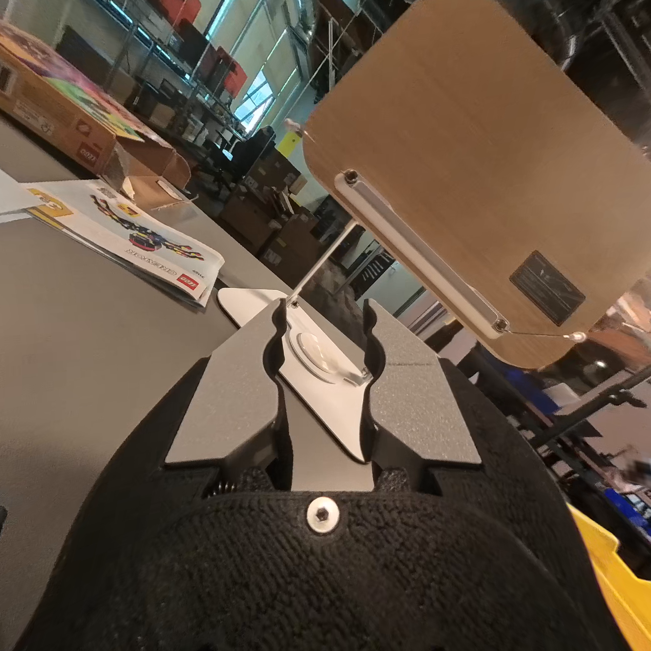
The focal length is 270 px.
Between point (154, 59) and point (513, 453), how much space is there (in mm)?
4991

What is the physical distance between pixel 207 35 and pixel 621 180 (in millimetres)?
5886

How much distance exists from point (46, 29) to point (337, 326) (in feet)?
11.49

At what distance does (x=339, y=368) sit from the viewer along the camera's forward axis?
339 mm

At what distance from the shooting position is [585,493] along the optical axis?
3107mm

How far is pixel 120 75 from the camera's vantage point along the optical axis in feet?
8.54

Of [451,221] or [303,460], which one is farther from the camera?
[451,221]

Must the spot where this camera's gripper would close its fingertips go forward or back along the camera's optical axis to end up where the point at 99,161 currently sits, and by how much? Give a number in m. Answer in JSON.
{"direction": "forward", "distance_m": 0.104}

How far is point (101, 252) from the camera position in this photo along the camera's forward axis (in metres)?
0.20

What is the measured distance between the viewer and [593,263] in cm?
26.9

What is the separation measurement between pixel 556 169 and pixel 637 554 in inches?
158.94

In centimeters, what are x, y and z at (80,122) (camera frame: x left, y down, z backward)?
(21.8, -18.1, -24.3)

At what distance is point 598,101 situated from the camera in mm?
2369

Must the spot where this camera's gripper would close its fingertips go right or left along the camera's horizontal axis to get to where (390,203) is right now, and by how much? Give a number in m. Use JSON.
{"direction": "right", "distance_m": 0.063}

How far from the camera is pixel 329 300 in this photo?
12.483 ft

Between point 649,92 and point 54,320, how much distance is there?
332.1cm

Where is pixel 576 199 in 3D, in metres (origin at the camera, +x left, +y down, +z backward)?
(-0.245, -0.123, -0.266)

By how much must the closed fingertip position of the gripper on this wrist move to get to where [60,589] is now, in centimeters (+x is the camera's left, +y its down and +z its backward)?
(4.3, 5.7, 10.9)

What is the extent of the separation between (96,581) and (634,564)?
166.43 inches

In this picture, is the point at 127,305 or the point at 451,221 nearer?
the point at 127,305

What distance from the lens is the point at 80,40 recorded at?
7.813 ft

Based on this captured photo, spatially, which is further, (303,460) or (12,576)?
(303,460)

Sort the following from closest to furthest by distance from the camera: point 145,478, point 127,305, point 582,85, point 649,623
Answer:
point 145,478
point 127,305
point 649,623
point 582,85

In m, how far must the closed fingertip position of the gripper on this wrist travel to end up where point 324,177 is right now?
0.17

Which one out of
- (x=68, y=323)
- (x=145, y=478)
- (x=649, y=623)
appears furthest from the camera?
(x=649, y=623)

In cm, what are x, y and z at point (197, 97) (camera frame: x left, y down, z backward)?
(177.9, -317.8, -380.6)

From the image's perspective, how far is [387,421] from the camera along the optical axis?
2.83 inches
